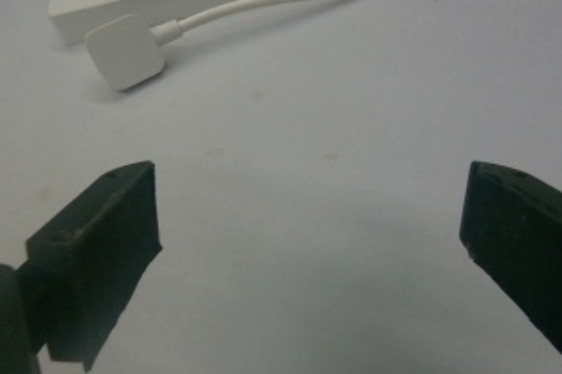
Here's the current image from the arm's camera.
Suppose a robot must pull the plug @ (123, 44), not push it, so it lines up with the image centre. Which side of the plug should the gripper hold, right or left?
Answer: right
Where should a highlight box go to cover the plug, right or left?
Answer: left
